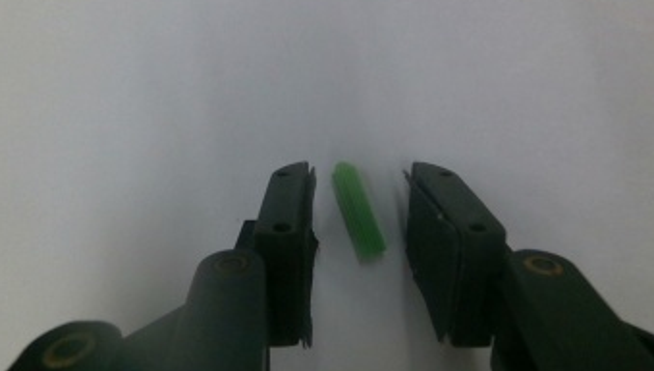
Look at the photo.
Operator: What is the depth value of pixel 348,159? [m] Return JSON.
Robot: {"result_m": 0.114}
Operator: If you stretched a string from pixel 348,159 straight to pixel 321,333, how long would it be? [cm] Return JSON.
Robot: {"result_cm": 4.7}
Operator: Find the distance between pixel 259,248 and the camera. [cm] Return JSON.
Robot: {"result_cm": 7.2}
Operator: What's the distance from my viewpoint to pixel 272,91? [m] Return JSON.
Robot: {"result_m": 0.119}
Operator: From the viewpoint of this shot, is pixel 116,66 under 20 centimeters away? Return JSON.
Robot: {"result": true}
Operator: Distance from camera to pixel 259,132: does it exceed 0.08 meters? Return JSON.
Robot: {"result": true}
